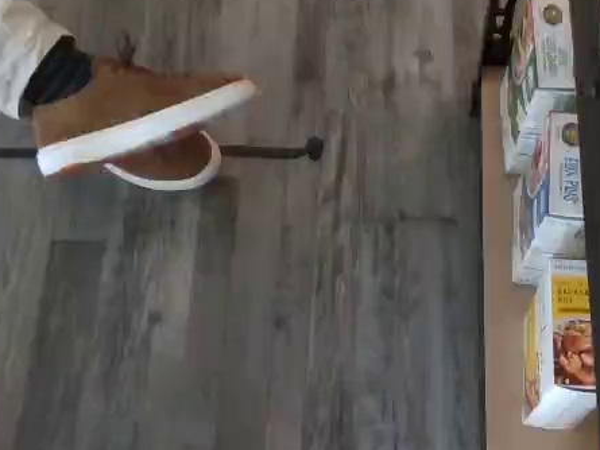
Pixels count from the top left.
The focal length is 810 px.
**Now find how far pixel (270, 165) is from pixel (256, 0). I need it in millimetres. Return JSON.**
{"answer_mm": 288}

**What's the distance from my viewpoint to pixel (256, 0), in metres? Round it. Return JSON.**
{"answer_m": 1.28}

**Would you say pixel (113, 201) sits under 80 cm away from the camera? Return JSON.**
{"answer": false}

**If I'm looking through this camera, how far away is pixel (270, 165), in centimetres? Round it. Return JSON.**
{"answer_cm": 117}

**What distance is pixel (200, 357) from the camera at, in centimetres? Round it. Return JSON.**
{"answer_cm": 108}

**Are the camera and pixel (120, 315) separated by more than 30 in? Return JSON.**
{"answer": true}

